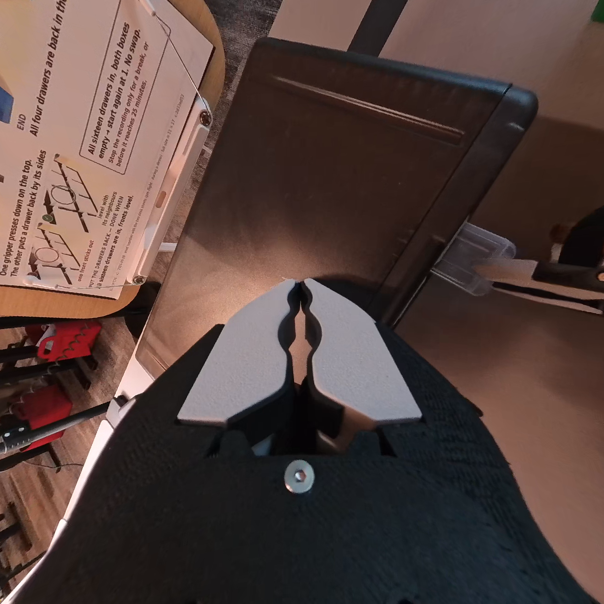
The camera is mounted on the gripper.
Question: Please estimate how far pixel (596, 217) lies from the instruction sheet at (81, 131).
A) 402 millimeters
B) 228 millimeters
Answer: A

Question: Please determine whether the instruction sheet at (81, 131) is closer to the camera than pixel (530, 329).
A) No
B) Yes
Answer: B

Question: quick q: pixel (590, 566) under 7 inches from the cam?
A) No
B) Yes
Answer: A

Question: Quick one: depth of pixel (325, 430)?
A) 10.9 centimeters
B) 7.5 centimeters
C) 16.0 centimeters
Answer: B

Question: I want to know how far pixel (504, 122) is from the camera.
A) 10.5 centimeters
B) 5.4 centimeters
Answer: A

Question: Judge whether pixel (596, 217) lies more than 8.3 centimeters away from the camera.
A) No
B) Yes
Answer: B

